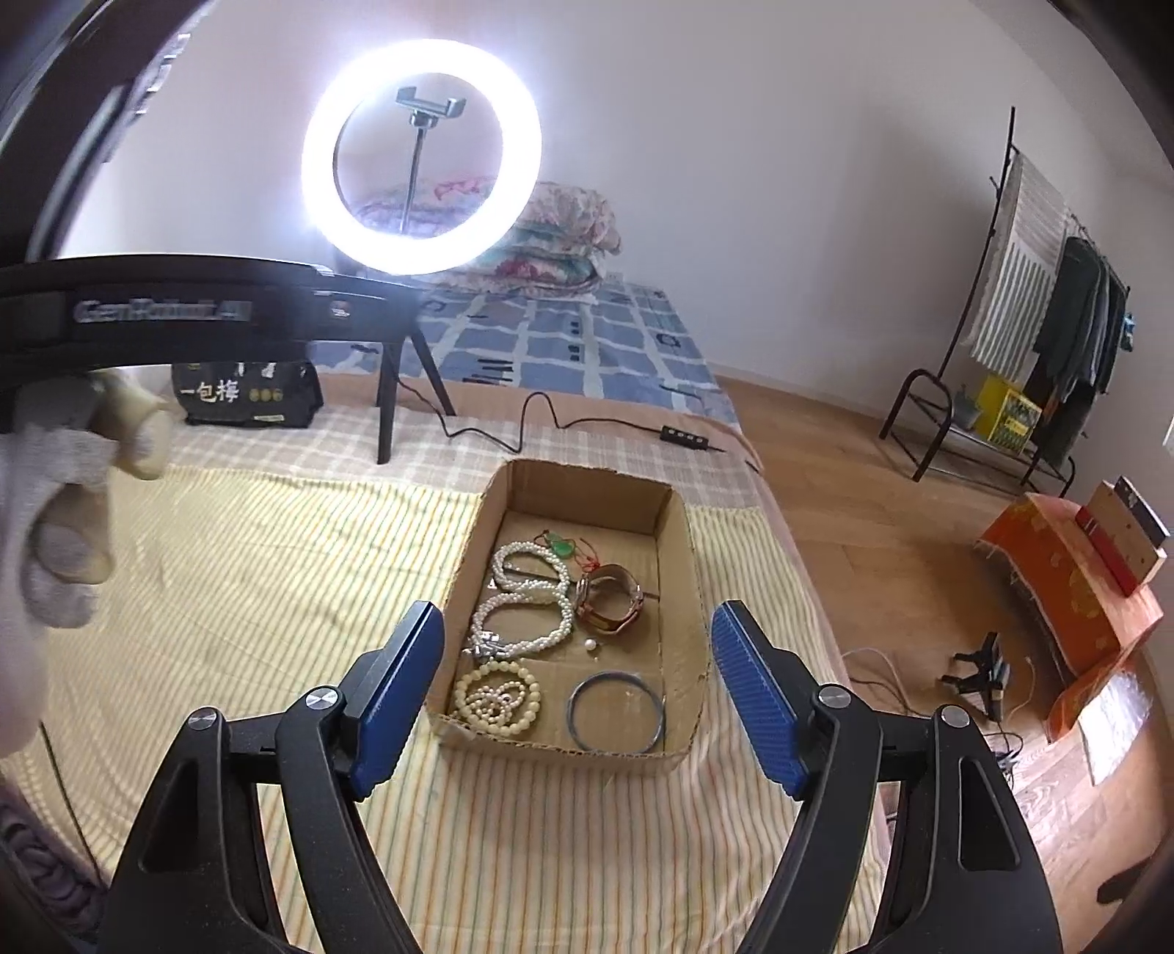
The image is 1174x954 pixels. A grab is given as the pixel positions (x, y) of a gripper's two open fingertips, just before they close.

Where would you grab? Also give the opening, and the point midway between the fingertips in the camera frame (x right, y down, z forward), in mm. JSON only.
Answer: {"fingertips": [[573, 584], [647, 622]], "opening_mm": 71, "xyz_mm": [27, 97, 372]}

